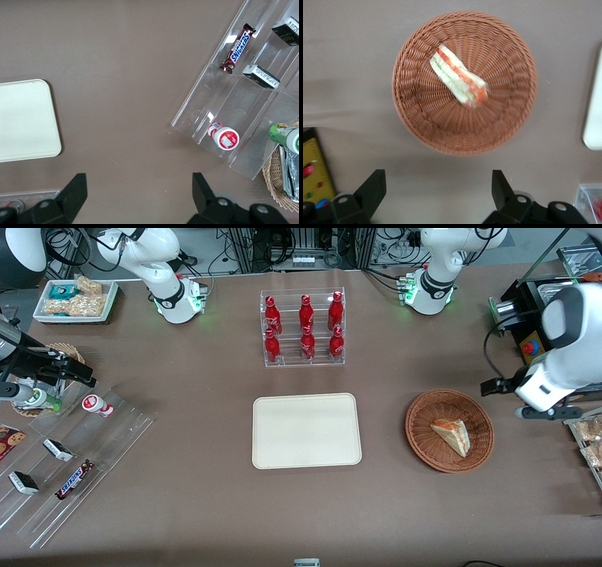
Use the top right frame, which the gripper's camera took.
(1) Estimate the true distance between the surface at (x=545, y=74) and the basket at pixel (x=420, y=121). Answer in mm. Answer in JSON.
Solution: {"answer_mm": 303}
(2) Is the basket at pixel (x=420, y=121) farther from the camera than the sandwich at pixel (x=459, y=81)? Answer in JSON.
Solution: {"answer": true}
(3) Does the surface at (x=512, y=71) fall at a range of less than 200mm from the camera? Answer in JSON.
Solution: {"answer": false}
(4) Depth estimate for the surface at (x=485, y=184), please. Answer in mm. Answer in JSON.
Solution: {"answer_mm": 505}
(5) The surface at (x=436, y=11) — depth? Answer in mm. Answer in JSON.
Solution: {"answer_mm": 368}
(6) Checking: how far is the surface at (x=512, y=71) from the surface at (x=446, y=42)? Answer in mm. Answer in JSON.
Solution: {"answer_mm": 152}
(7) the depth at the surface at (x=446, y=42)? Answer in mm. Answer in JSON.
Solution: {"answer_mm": 377}
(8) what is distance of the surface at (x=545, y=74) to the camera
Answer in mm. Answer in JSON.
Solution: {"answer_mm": 407}
